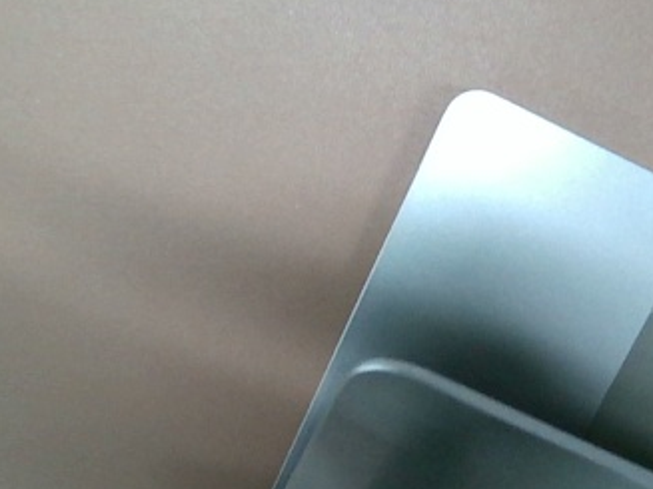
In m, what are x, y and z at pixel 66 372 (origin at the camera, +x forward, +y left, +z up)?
(0.261, 0.084, -0.042)

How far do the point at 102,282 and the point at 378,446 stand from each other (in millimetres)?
102

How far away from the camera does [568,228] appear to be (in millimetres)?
229

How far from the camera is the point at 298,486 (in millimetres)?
250

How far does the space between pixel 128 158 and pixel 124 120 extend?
11 mm

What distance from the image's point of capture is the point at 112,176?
0.816 feet

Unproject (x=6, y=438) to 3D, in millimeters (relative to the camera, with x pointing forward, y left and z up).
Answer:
(267, 106, -65)

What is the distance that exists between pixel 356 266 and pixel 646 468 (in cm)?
11.5

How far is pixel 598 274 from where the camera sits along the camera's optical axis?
230 millimetres

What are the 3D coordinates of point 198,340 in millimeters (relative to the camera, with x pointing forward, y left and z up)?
(254, 41, -31)

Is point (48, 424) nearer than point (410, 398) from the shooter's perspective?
No

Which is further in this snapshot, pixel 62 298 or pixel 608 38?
pixel 62 298

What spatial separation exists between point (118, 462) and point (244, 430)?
45mm

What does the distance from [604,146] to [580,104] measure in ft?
0.05

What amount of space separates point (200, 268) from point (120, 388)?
0.05 m

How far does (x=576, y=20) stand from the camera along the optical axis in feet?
0.74

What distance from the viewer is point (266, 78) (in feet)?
0.78

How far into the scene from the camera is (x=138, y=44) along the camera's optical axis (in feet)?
0.79

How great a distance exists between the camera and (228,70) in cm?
24.0

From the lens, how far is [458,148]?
230mm
